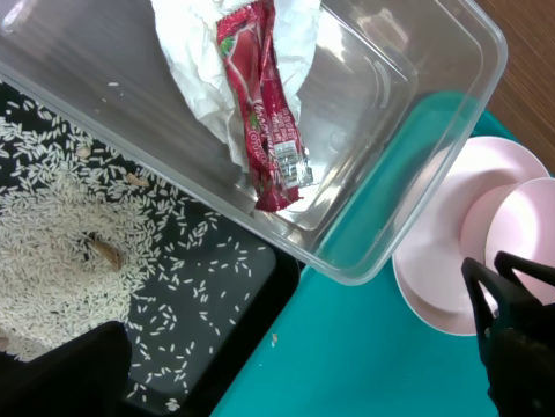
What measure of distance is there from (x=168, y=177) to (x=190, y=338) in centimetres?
16.2

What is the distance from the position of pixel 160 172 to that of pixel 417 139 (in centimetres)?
20.0

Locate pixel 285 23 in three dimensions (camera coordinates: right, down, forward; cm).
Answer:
(0.6, -13.4, 27.2)

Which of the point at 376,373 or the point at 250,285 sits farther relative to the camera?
the point at 376,373

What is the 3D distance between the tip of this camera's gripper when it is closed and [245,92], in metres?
0.190

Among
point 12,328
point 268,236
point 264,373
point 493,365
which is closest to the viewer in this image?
point 493,365

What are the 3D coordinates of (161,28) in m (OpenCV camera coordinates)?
(-0.073, -0.114, 0.244)

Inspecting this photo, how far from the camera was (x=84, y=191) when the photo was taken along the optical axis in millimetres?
280

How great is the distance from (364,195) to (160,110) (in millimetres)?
171

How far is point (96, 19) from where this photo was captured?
0.880 ft

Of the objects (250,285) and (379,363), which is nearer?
(250,285)

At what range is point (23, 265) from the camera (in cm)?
27.9

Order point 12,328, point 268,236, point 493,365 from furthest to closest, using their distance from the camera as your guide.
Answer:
1. point 12,328
2. point 268,236
3. point 493,365

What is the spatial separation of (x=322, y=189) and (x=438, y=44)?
0.138 meters

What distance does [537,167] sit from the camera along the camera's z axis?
1.086 feet

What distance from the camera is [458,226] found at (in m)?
0.339

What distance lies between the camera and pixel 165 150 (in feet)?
0.938

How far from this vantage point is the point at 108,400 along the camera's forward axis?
0.294 ft

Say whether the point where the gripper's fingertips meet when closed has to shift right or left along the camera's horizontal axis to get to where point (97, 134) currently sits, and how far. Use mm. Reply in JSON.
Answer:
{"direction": "left", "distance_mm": 100}

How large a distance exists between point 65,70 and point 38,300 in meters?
0.163

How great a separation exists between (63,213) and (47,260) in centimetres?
3.5

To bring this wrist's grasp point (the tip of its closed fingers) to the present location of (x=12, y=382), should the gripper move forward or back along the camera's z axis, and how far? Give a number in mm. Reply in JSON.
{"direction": "back", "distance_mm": 28}

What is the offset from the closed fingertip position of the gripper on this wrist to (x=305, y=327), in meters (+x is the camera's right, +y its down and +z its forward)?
(0.017, 0.070, 0.233)

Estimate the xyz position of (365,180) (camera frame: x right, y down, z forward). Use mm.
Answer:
(74, -24, 309)

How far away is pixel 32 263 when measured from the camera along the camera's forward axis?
0.917 ft

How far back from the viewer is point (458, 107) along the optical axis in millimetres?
231

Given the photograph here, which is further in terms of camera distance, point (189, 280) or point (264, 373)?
point (264, 373)
